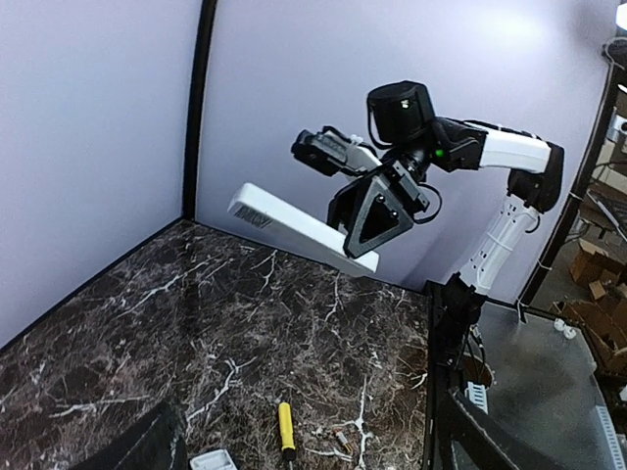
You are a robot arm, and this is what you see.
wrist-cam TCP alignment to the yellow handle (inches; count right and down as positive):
-1.2, +13.2
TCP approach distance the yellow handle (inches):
8.3
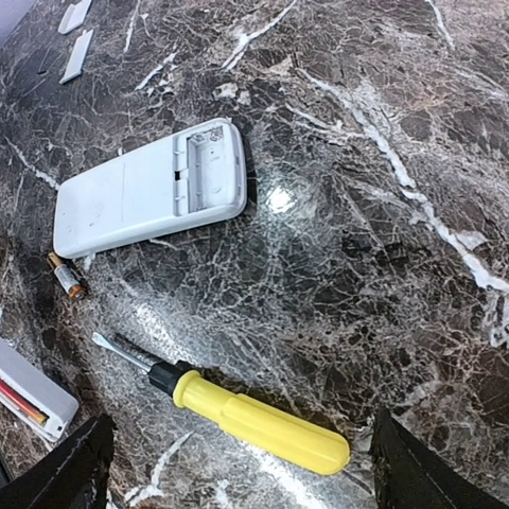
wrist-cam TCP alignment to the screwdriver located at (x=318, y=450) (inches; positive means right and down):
+1.2, +1.5
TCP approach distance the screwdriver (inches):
0.8
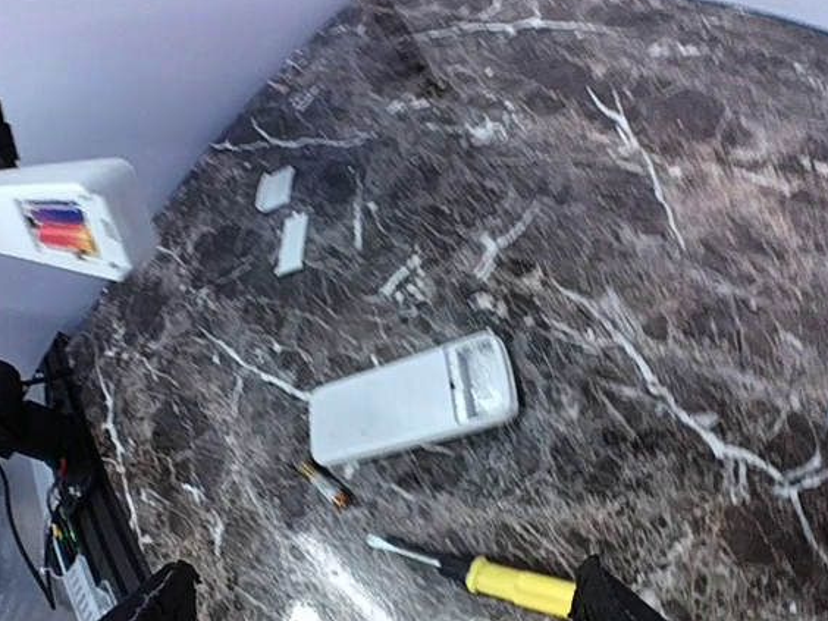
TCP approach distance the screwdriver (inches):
3.2
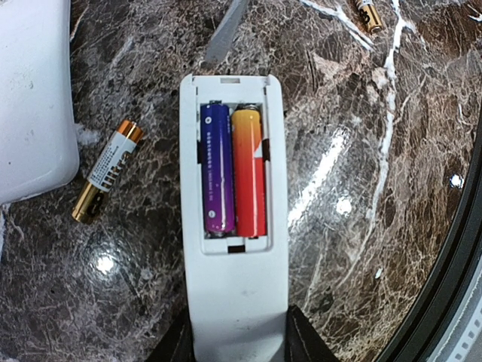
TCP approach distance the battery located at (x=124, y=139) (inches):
1.0
